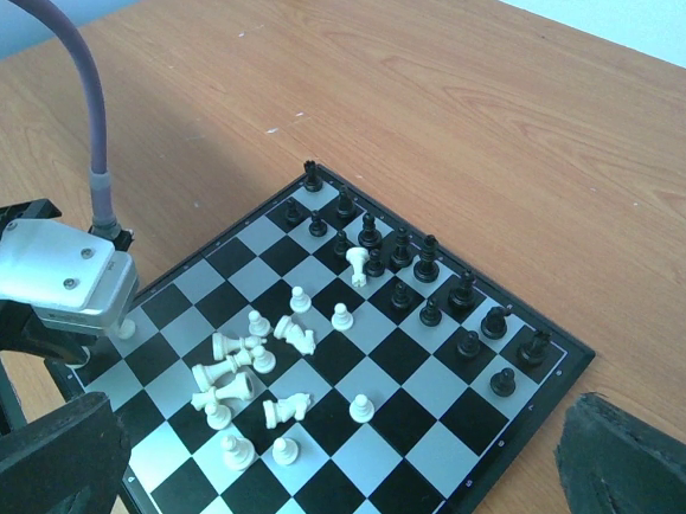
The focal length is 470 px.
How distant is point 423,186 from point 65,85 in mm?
490

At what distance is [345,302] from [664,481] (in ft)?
0.951

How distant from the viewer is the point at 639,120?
466mm

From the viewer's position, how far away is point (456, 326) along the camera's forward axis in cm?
33.3

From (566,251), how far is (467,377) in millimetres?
149

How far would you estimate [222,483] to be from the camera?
28.2cm

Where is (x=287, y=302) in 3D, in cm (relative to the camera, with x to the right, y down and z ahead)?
(-4.3, 3.5, 35.5)

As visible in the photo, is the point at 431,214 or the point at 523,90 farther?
the point at 523,90

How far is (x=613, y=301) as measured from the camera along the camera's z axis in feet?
1.155

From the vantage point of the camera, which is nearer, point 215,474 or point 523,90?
point 215,474

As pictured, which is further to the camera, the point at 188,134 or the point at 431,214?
the point at 188,134

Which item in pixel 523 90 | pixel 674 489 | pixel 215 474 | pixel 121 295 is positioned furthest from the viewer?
pixel 523 90

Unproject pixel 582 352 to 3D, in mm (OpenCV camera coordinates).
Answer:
(163, 65, 316)

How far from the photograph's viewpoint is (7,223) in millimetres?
271

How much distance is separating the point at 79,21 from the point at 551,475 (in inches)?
34.14

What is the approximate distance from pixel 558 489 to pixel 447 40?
509 millimetres

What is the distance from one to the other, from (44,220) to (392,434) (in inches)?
9.50

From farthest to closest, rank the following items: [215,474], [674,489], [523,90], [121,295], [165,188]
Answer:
[523,90] > [165,188] > [215,474] > [121,295] > [674,489]

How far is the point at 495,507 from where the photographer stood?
0.278 metres

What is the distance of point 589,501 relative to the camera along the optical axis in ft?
0.274

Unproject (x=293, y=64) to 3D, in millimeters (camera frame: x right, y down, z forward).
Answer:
(-62, -241, 577)

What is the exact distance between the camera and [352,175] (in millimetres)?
453

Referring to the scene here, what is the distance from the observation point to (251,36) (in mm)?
627
